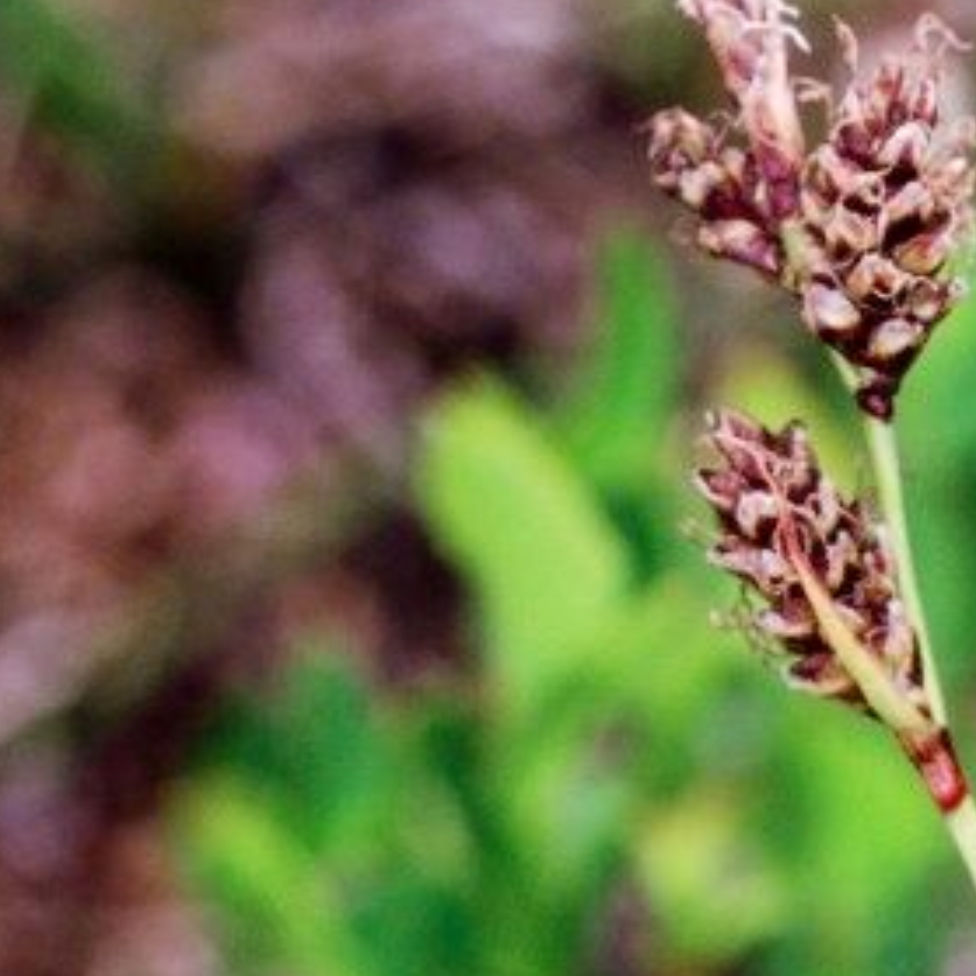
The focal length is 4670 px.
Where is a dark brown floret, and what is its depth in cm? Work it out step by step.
Location: (886, 218)
Endpoints: (865, 411), (921, 19)
Apparent span = √((921 − 865)² + (411 − 19)²) = 396 px
Physical span ≈ 1.1 cm
Distance from the camera = focal length × physical span ÷ apparent span = 4670 × 1.1 ÷ 396 = 13.0 cm
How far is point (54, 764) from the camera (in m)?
0.239
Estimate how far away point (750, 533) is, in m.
0.126
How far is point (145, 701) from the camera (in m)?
0.242
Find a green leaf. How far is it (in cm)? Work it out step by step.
Location: (519, 536)
Endpoints: (463, 390), (571, 673)
Apparent span = √((571 − 463)² + (673 − 390)²) = 303 px
Physical span ≈ 1.1 cm
Distance from the camera = focal length × physical span ÷ apparent span = 4670 × 1.1 ÷ 303 = 17.0 cm
